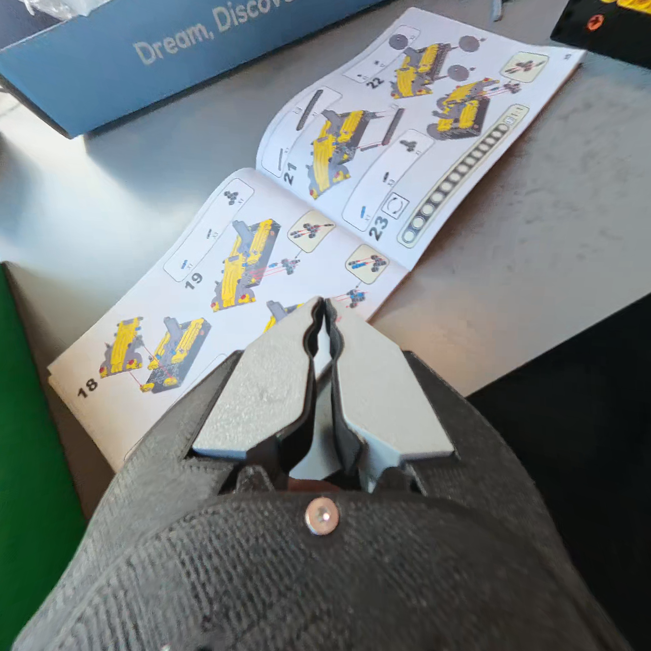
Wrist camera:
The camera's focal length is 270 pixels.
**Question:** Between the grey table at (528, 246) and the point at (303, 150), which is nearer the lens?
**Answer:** the grey table at (528, 246)

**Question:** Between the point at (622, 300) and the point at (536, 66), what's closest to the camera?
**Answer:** the point at (622, 300)

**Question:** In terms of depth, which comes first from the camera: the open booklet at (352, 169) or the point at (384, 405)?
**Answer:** the point at (384, 405)

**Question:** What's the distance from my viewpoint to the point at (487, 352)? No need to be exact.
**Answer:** 14cm

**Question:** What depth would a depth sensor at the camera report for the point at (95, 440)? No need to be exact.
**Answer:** 15cm

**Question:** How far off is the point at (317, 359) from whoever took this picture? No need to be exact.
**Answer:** 15cm

